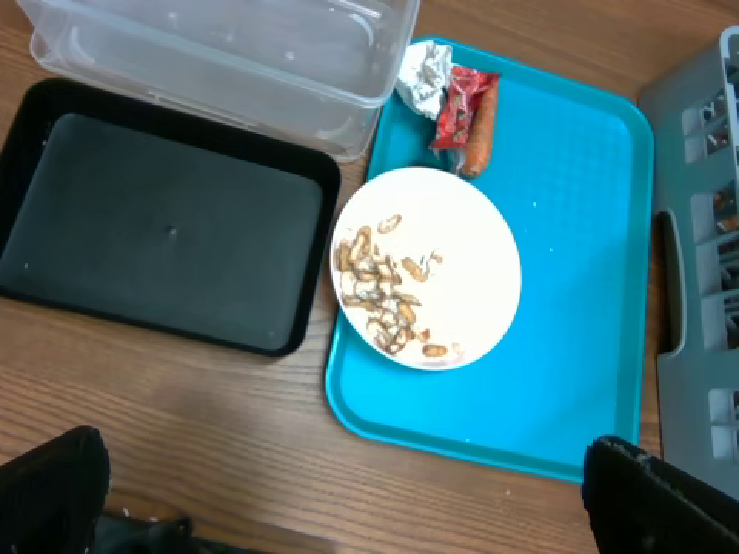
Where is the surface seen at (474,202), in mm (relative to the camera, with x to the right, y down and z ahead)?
(100, -71, 483)

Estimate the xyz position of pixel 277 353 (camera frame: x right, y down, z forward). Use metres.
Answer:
(-0.079, 0.065, 0.427)

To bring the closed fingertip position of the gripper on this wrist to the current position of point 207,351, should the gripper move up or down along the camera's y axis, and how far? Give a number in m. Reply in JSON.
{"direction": "down", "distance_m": 0.029}

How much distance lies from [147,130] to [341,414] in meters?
0.309

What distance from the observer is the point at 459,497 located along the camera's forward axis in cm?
44.2

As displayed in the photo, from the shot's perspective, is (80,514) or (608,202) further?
(608,202)

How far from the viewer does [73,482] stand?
8.2 centimetres

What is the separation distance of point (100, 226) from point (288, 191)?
0.548 feet

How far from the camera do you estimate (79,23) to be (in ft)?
1.299

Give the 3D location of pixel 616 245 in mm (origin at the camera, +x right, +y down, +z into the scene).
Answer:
(260, -33, 537)

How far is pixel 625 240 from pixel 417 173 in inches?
9.70

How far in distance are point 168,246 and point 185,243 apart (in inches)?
0.57

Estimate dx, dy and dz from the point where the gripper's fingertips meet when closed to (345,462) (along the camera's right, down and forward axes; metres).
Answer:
(-0.016, 0.124, 0.331)

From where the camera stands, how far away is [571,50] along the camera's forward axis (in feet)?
1.925

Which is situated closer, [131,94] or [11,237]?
[11,237]

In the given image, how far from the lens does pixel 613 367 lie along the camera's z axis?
1.657 ft

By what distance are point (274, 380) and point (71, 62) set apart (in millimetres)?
344

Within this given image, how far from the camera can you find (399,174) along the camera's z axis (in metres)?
0.461

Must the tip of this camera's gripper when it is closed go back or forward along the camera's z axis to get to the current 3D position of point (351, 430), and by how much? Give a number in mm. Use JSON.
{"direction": "forward", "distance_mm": 326}

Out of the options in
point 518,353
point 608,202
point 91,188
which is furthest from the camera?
point 608,202

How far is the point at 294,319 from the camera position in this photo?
0.443 metres

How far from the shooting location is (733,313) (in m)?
0.446

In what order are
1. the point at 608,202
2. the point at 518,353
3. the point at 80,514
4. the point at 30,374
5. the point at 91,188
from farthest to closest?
the point at 608,202 → the point at 518,353 → the point at 91,188 → the point at 30,374 → the point at 80,514

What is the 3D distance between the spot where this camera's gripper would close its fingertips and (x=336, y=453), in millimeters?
352

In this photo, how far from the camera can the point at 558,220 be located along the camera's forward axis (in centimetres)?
52.7

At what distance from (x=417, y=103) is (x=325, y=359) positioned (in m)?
0.257

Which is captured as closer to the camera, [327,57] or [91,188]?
[91,188]
